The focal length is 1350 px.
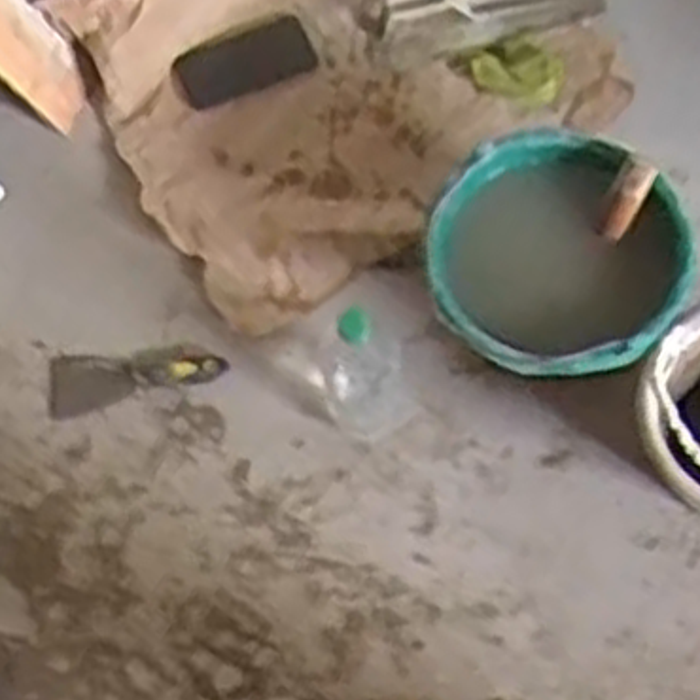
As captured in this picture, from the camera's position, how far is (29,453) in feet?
5.097

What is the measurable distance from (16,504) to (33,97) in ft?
1.595

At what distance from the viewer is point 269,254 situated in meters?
1.567

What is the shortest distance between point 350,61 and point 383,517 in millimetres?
575

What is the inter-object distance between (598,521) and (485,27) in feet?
2.028

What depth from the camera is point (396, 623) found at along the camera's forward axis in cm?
143.1

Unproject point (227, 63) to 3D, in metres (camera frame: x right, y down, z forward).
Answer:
(-0.151, -0.353, 1.648)

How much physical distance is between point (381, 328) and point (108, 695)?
472 mm

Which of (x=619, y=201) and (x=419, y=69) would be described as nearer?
(x=619, y=201)

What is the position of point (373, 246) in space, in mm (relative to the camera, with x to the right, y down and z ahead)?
(28, -121, 1579)

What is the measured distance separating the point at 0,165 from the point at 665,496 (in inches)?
34.17

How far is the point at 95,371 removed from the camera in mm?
1553

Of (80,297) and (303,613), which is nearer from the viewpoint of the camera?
(303,613)

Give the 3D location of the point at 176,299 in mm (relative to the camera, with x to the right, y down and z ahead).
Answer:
(-204, -60, 1604)

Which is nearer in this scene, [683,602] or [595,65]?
[683,602]

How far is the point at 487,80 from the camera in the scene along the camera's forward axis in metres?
1.651

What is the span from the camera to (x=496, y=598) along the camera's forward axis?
4.694 feet

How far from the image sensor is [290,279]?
1568mm

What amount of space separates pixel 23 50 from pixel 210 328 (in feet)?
1.298

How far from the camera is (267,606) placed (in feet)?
4.743

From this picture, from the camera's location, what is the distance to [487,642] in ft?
4.646
